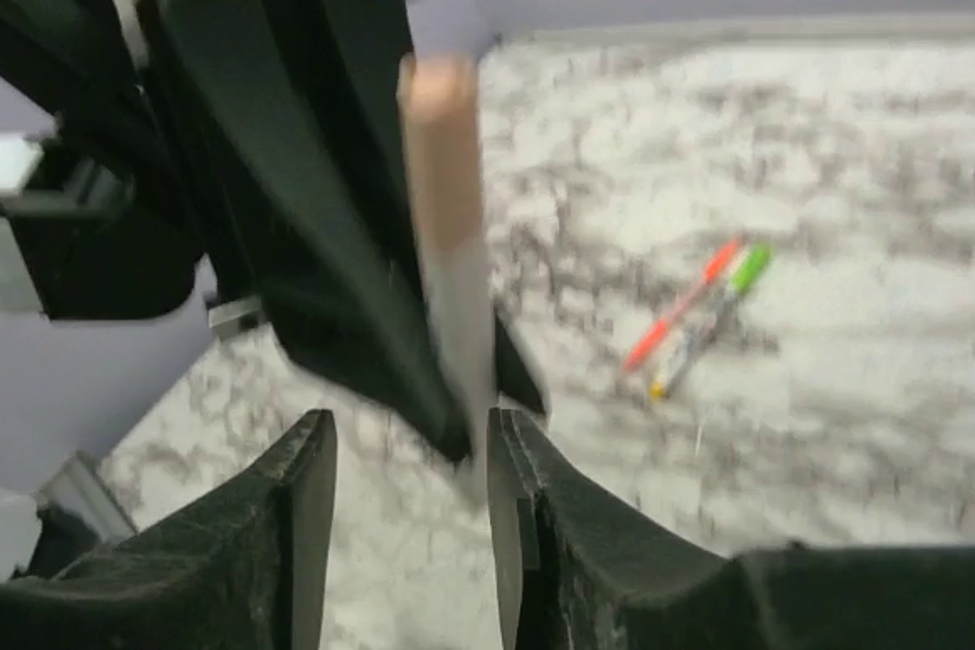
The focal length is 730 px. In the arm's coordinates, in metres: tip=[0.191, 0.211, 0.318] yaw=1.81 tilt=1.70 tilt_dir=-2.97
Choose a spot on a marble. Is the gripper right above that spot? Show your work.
Marble: pixel (916, 403)
Spot straight below the gripper: (414, 423)
Offset right in the image ≈ 0.160 m
Offset up in the image ≈ 0.175 m
Image right, in the arm's axes = (cos(yaw), sin(yaw)) = (cos(1.81), sin(1.81)) = (-0.237, 0.972)
Image up, in the arm's axes = (-sin(yaw), cos(yaw)) = (-0.972, -0.237)
Move = offset right · image right + offset up · image up = 0.160 · (-0.237, 0.972) + 0.175 · (-0.972, -0.237) = (-0.208, 0.114) m
New position = tip + move = (0.191, 0.211) + (-0.208, 0.114) = (-0.017, 0.325) m
Distance to move = √((-0.208)² + 0.114²) = 0.237 m
Lined up (within 0.02 m)? 0.237 ≥ 0.02, so no
